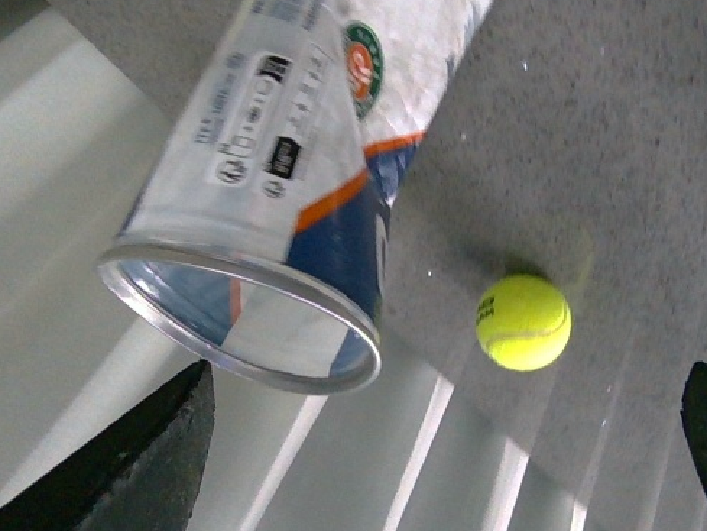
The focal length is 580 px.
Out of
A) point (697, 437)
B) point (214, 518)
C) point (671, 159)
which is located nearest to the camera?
point (697, 437)

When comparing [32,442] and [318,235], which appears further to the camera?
[32,442]

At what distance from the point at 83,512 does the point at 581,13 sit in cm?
27.5

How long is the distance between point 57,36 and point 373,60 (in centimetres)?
37.5

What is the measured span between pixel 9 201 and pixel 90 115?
0.306ft

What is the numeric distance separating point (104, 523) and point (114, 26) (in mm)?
446

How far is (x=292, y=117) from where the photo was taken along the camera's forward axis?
151 millimetres

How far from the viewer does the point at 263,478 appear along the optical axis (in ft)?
1.555

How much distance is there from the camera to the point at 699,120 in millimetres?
269

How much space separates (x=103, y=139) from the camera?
0.475 meters

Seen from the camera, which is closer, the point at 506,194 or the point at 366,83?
the point at 366,83

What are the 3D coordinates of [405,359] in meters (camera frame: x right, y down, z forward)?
(0.056, 0.100, 0.611)

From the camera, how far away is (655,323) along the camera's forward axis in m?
0.394

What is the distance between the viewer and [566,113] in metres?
0.303

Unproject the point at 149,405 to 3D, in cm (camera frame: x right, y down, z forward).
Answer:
(-3.0, 2.1, 8.8)

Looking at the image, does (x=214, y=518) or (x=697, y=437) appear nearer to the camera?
(x=697, y=437)

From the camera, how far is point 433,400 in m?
0.609

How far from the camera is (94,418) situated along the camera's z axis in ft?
1.366

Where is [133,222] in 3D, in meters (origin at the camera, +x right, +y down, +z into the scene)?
(-0.055, -0.011, 0.147)

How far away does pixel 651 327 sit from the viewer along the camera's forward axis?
1.310 ft

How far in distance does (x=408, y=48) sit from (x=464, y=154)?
175 mm

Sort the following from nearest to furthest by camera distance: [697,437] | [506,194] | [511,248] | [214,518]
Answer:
1. [697,437]
2. [506,194]
3. [511,248]
4. [214,518]

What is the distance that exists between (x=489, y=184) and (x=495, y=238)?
2.00 inches
